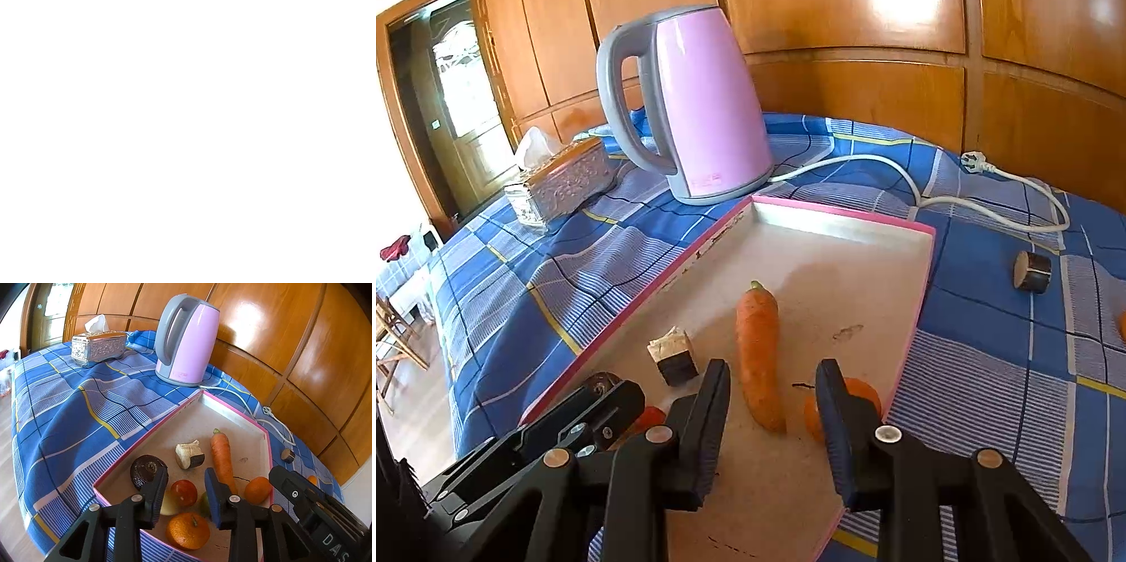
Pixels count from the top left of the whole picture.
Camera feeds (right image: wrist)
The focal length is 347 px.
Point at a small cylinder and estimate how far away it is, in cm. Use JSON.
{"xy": [1032, 271], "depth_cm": 22.1}
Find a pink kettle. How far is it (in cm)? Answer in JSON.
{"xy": [689, 103], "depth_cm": 33.2}
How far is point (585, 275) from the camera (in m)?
0.333
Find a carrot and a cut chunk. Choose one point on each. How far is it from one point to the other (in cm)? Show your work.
Carrot: at (760, 350), depth ≈ 20.3 cm
Cut chunk: at (673, 356), depth ≈ 20.0 cm
Offset across the image ≈ 5.2 cm
Depth offset = 20.3 - 20.0 = 0.3 cm
Distance = √(offset across the image² + depth offset²) = √(5.2² + 0.3²) = 5.2 cm
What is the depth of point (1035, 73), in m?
0.287
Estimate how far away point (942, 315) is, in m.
0.236
